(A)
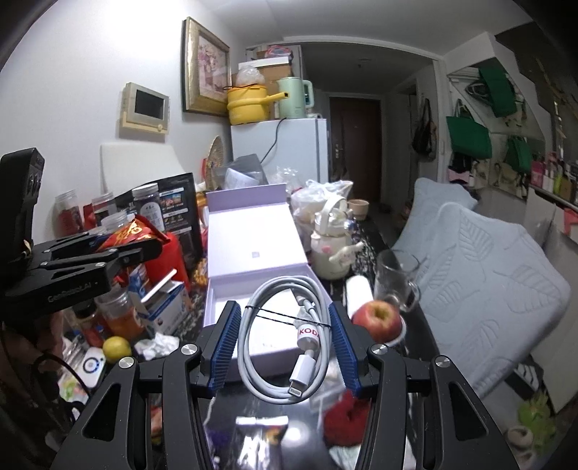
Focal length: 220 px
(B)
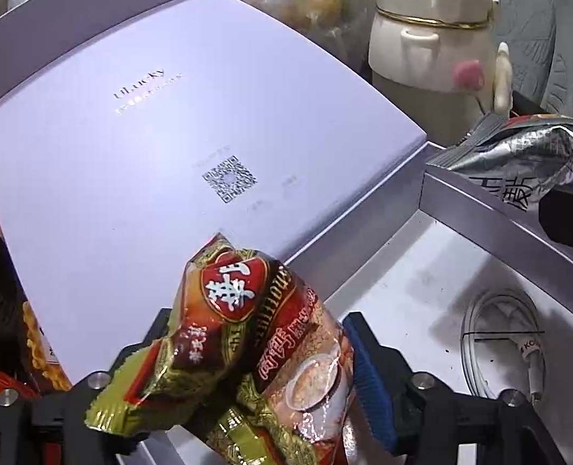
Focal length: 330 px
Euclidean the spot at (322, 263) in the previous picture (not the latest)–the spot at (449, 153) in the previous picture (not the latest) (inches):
70.6
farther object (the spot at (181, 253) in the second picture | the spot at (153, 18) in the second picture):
spot at (153, 18) in the second picture
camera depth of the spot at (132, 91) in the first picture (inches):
16.7
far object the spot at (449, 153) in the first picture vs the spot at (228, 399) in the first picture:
spot at (449, 153) in the first picture
